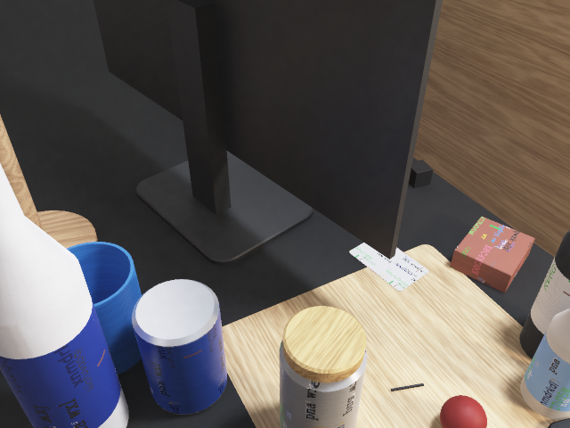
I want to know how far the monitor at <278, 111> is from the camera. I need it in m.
0.545 m.
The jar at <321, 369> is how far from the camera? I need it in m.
0.367 m.
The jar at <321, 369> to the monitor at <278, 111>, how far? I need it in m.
0.280 m.
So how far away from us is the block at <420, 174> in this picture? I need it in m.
0.753 m.
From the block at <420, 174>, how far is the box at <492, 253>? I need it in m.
0.178 m.
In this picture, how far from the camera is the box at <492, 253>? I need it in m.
0.617 m.
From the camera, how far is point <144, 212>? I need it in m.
0.721 m.
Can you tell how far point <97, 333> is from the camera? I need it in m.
0.405 m.
